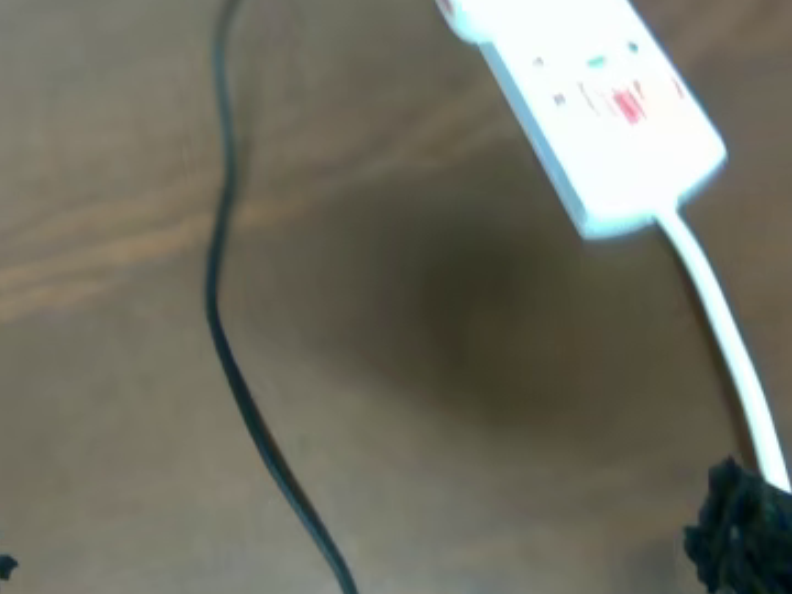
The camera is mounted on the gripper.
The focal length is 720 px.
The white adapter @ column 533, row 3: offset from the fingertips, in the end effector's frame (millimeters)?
92 right, 60 up, 257 forward
